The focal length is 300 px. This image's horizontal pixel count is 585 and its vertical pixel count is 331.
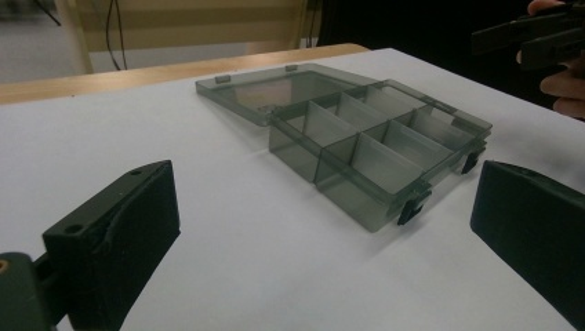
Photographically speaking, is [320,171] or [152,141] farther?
[152,141]

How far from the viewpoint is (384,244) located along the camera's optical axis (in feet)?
0.707

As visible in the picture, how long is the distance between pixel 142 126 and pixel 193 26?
1407 mm

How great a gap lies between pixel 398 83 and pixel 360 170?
0.536 ft

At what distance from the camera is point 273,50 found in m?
1.896

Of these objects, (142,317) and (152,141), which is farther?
(152,141)

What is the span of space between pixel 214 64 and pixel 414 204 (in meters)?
0.409

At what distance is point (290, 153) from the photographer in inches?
10.32

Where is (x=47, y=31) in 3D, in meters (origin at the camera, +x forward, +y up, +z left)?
(2.312, 1.048, 1.904)

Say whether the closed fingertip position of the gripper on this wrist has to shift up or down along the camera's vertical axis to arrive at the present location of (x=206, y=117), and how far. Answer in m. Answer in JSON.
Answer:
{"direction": "up", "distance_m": 0.053}

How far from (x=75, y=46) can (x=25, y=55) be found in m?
0.975

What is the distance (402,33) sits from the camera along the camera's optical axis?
46.53 inches

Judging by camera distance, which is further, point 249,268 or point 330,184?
point 330,184

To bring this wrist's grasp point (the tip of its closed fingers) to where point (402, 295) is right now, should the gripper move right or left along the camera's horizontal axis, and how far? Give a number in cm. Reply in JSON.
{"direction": "right", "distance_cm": 5.8}

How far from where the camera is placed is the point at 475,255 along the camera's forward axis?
0.721ft

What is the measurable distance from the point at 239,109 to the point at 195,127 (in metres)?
0.049

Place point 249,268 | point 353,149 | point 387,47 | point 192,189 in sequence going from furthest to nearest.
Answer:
point 387,47
point 353,149
point 192,189
point 249,268

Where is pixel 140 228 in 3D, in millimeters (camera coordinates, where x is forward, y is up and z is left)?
(73, -15, 37)

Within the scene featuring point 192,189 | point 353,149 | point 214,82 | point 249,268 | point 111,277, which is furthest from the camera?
point 214,82

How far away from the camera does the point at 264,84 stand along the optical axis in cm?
39.6

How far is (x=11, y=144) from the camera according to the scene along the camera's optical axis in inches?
9.51

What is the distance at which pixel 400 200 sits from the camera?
0.211 meters

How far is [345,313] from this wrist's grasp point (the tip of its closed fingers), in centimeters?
10.4

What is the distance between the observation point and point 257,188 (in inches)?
9.60

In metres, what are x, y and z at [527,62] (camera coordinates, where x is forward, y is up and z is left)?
(0.252, 0.087, -0.200)

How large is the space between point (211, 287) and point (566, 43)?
329 mm

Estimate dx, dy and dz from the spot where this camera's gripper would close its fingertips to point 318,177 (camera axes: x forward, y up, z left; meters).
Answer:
(0.132, -0.007, -0.011)
